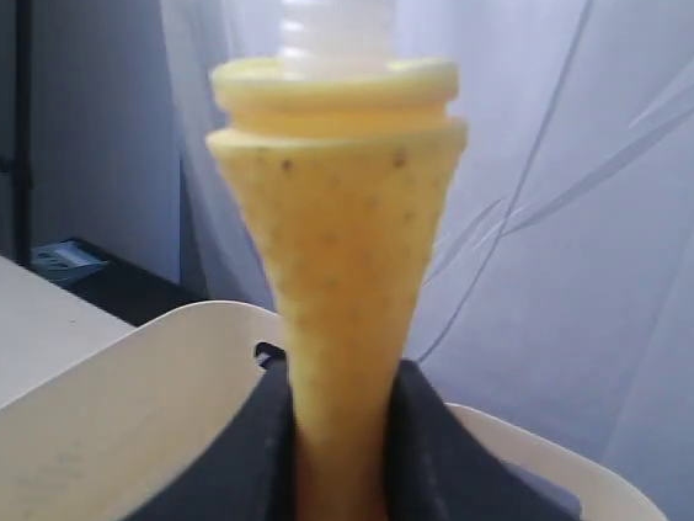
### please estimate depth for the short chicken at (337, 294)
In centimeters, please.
8.5 cm

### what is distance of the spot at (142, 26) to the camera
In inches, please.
35.5 in

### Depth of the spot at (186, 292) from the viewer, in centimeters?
110.0 cm

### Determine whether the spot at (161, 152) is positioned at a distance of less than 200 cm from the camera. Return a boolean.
true

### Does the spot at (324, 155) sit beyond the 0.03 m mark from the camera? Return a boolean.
true

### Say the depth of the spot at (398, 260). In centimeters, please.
8.4 cm

